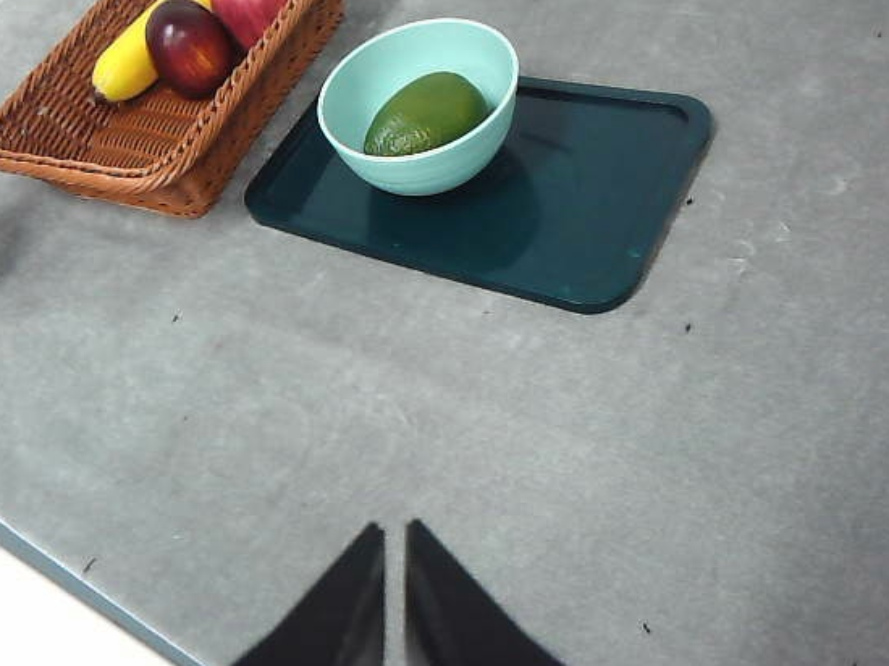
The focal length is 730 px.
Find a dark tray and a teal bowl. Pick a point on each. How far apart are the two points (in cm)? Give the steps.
Dark tray: at (560, 223), depth ≈ 41.7 cm
Teal bowl: at (469, 49), depth ≈ 44.5 cm
Offset across the image ≈ 12.2 cm
Depth offset = 44.5 - 41.7 = 2.8 cm
Total distance = sqrt(offset across the image^2 + depth offset^2) = sqrt(12.2^2 + 2.8^2) = 12.5 cm
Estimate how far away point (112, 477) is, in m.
0.404
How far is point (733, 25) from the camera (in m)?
0.471
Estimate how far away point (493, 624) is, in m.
0.087
